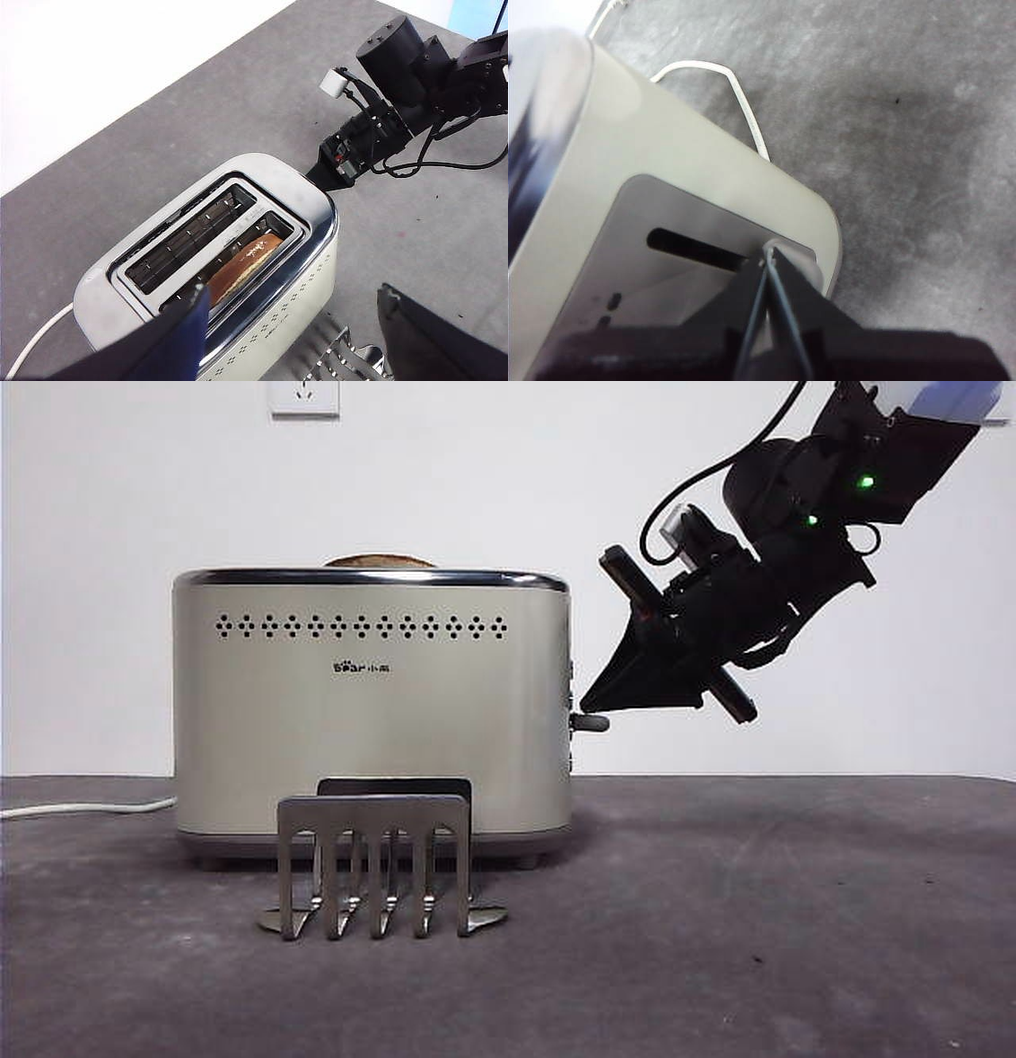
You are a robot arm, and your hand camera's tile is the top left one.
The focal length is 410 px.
Side of the toaster seen at (269,233) with respect to the end effector: left or right? Left.
How deep is the toaster seen at (269,233) relative to the fingertips, in the gripper's pointing direction? Measure in cm. 25.8 centimeters from the fingertips.
